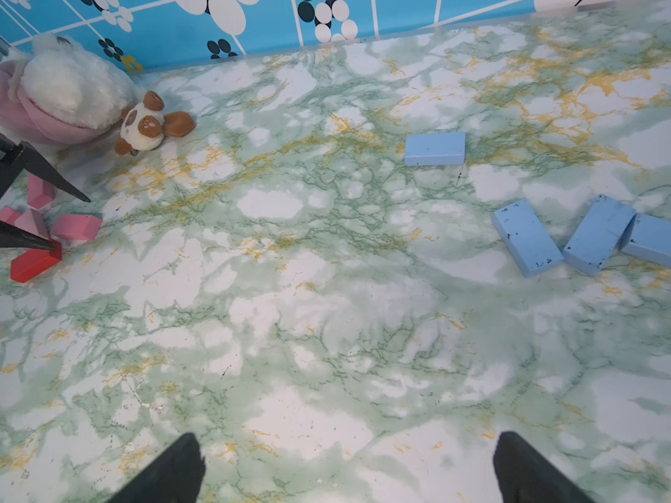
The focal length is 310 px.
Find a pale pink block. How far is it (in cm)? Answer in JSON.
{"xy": [74, 227], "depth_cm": 40.2}
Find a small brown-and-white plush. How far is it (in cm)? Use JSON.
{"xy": [145, 124], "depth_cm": 41.4}
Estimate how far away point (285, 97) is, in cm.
42.5
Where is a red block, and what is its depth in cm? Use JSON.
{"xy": [36, 260], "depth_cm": 39.5}
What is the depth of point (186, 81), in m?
0.494
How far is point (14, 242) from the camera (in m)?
0.361
